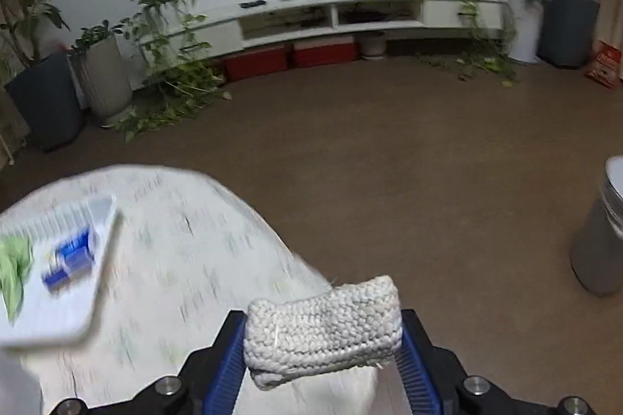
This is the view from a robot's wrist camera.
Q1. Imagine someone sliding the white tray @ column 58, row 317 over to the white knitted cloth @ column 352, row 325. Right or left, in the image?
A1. right

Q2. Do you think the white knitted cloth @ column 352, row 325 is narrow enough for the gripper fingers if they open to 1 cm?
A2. no

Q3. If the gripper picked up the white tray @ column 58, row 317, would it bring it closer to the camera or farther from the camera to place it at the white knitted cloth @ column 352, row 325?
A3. closer

